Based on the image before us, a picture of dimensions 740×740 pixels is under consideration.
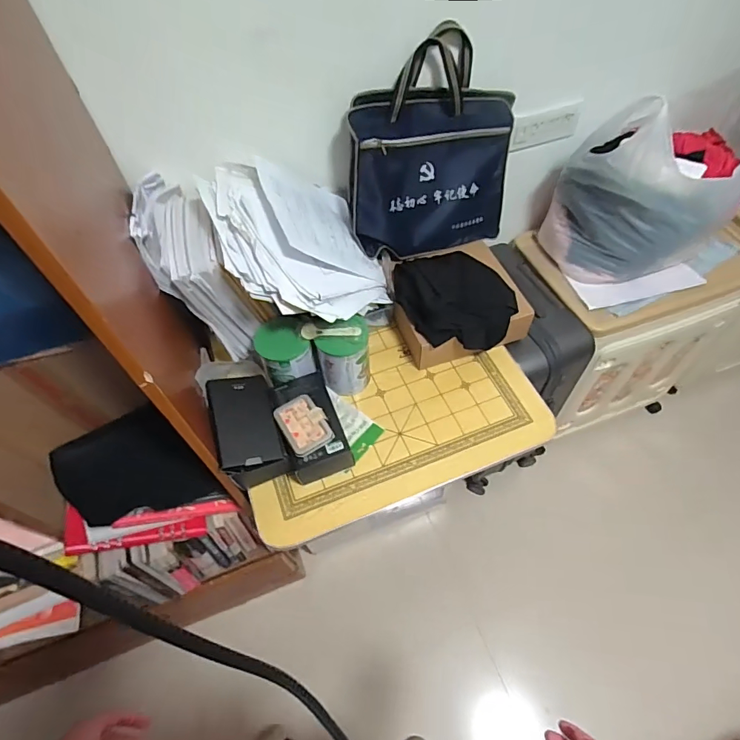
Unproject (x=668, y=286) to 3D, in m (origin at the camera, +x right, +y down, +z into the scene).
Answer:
(0.749, -0.208, 1.094)

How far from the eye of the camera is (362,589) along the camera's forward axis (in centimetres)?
143.5

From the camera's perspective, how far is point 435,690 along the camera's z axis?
131.8 cm

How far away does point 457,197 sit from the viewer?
98.3 centimetres

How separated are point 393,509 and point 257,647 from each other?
580 mm

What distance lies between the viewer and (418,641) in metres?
1.38

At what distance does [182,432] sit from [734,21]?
4.973ft

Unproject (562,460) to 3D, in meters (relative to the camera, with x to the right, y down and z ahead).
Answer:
(0.689, 0.324, 1.552)

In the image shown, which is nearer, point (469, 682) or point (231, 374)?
point (231, 374)

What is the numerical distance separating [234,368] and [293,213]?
33.0cm

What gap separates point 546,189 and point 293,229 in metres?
0.75

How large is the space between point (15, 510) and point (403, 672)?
1171 millimetres

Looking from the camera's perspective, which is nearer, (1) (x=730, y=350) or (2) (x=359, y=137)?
(2) (x=359, y=137)

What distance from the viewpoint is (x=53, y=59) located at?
63.7 cm

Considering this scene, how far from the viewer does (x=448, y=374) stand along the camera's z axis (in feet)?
3.09

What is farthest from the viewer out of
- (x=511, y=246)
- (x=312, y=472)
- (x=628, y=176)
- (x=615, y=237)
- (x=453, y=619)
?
(x=453, y=619)

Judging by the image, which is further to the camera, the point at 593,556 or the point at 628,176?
the point at 593,556

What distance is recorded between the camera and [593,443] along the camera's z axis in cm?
159.5

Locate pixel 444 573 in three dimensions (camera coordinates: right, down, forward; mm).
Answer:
(245, 663, 1412)

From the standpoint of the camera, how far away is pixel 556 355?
3.298 ft

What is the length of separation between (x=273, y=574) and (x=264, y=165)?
1.14 m

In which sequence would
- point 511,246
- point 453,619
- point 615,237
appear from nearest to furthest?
point 615,237 < point 511,246 < point 453,619

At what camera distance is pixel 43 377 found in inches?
28.79
